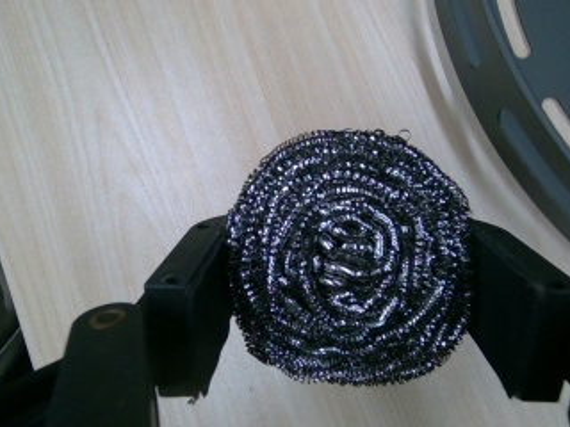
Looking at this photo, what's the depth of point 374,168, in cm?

7.8 cm

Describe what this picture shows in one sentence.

A round, shiny steel scourer sits between two black gripper fingers above a light wood-grain surface, with part of a dark slotted object at the upper right.

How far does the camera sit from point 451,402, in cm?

16.5 cm

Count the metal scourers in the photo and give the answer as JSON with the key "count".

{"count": 1}

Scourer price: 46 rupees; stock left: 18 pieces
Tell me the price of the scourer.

The scourer costs 46 rupees.

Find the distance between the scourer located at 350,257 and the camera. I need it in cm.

7.6 cm

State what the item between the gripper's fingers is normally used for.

Scrubbing pots and pans

